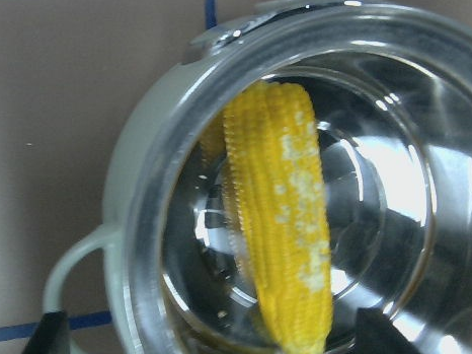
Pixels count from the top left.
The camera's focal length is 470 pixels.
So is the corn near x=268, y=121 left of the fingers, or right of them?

right

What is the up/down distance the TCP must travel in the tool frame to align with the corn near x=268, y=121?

0.064 m up

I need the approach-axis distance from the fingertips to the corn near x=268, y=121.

0.102 m

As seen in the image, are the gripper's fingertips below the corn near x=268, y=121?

yes

